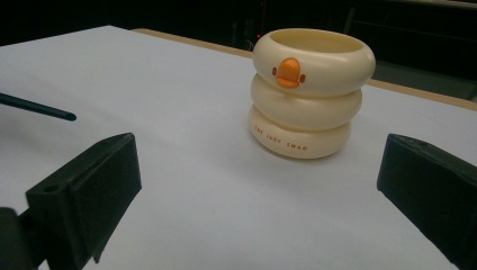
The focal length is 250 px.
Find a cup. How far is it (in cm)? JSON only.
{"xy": [311, 93], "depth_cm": 18.7}
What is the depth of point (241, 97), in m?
0.333
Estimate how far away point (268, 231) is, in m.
0.170
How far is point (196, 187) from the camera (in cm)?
20.0
